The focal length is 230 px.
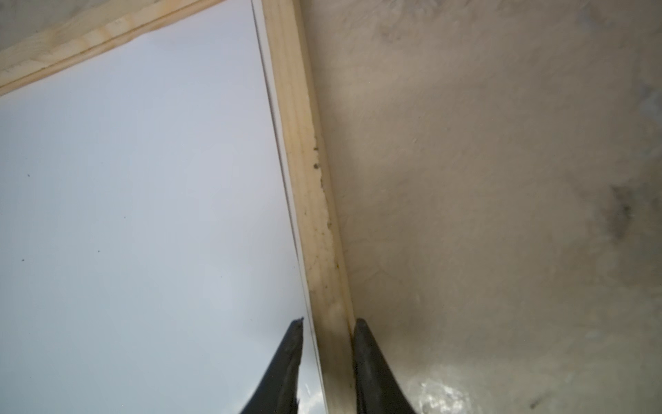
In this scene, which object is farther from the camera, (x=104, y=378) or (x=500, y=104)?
(x=104, y=378)

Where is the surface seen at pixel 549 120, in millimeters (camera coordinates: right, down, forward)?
(98, -35, 103)

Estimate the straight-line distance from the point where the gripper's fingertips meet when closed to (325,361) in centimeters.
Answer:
1.1

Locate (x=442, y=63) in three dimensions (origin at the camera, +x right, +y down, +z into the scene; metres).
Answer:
(0.056, -0.064, 0.113)

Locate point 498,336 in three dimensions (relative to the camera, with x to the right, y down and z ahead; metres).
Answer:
(0.075, 0.054, 0.101)

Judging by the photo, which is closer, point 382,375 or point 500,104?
point 382,375

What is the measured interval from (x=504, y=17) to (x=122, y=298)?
24.3 cm

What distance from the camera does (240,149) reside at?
0.123m

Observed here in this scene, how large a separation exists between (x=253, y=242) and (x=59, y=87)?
0.530 feet

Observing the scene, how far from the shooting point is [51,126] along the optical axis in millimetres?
148

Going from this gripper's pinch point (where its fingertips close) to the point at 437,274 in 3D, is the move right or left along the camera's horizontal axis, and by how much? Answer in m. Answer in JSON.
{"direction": "right", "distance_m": 0.052}

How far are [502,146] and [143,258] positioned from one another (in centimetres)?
19.3

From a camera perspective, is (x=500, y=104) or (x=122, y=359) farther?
(x=122, y=359)

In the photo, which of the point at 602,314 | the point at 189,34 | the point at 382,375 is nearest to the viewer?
the point at 382,375

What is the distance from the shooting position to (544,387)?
0.097 metres

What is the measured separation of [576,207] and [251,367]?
6.56 inches

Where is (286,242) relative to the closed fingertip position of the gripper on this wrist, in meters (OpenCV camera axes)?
(-0.020, -0.032, 0.025)

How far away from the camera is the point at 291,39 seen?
0.112 m

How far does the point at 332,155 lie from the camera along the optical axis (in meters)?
0.119

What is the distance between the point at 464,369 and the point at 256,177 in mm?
130

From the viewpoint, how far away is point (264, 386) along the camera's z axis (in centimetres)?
6.3

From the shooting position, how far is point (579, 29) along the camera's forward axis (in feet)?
0.336

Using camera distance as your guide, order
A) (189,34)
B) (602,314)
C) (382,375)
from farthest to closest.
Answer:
(189,34) > (602,314) > (382,375)

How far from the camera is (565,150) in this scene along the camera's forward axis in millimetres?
101

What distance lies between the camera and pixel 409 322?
0.357 ft

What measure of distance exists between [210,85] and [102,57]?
0.262 feet

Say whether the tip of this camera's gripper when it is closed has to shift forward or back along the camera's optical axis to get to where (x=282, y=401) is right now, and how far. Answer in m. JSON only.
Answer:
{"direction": "back", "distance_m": 0.035}
